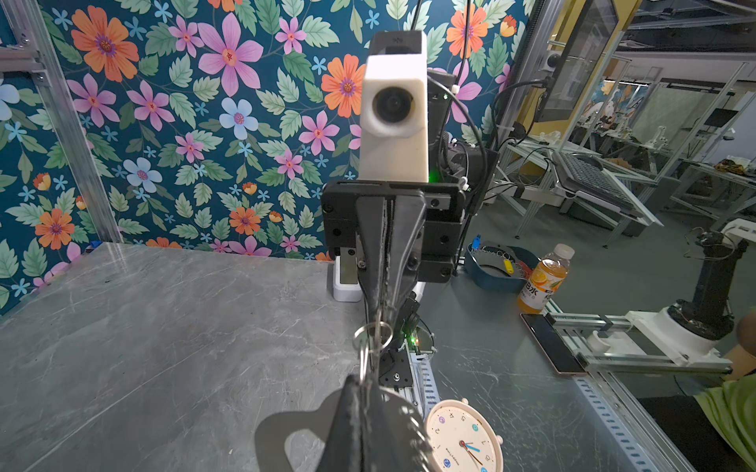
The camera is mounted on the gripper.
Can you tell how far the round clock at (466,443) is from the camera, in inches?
17.1

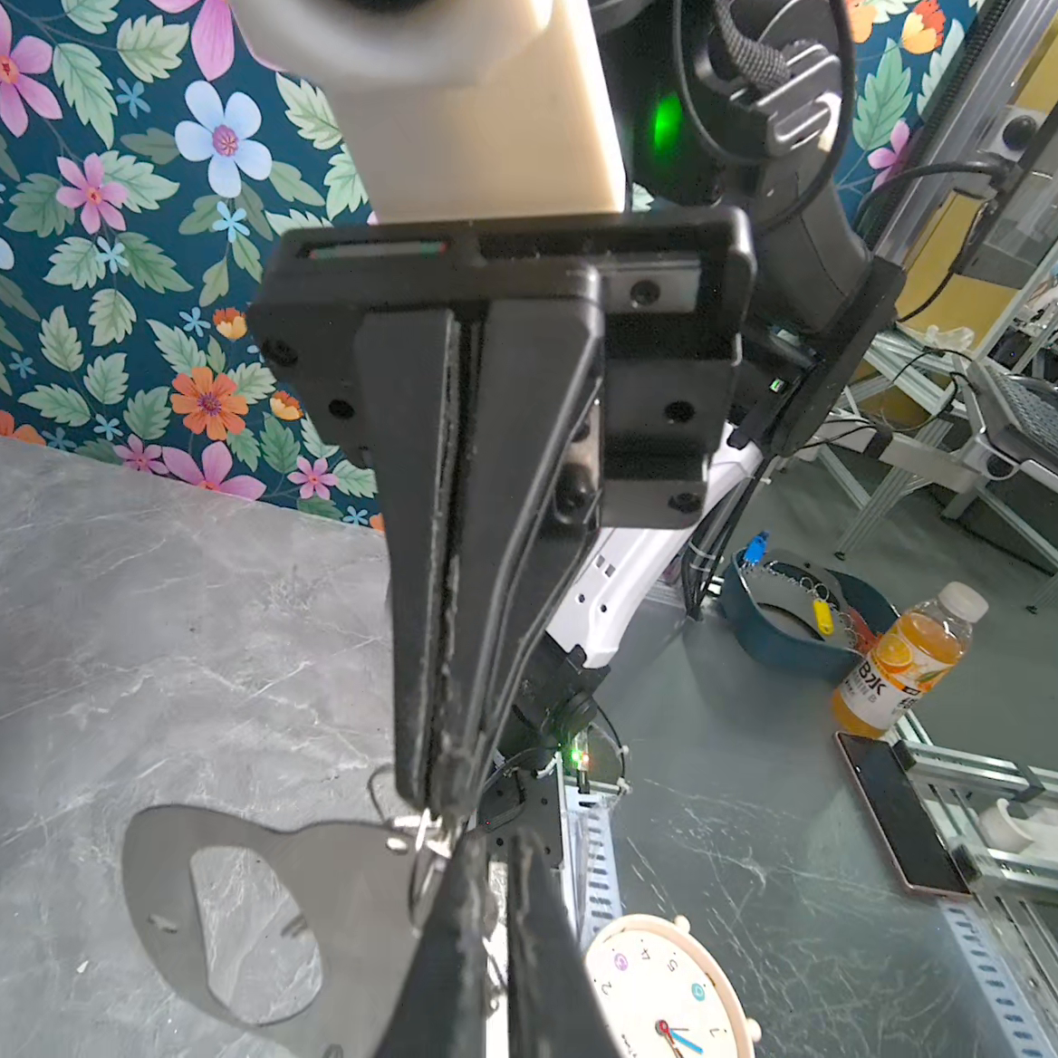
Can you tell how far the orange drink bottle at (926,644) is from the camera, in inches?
25.3

